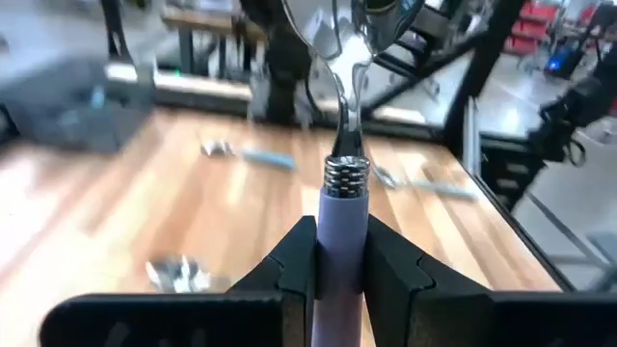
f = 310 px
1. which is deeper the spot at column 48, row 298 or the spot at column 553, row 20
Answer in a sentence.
The farther one is the spot at column 553, row 20.
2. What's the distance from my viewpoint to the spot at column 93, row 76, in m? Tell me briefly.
Around 0.56 m.
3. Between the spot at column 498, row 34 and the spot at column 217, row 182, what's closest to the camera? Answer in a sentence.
Pretty sure it's the spot at column 217, row 182.
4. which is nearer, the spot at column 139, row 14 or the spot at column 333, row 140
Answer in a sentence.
The closer one is the spot at column 333, row 140.
